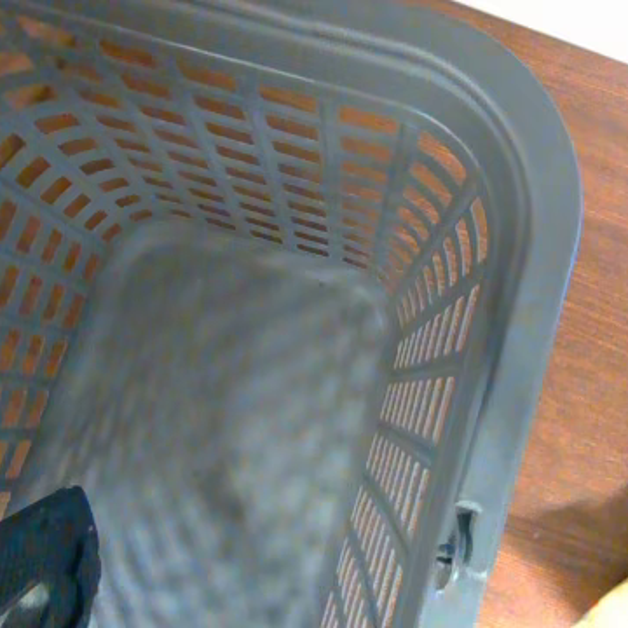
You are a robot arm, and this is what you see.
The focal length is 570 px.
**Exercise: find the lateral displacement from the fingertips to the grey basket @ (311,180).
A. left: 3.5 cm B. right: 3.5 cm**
A

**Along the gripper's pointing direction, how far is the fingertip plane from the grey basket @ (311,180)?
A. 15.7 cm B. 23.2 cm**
B

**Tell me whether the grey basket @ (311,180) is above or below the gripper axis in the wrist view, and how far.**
Up: 0.4 cm

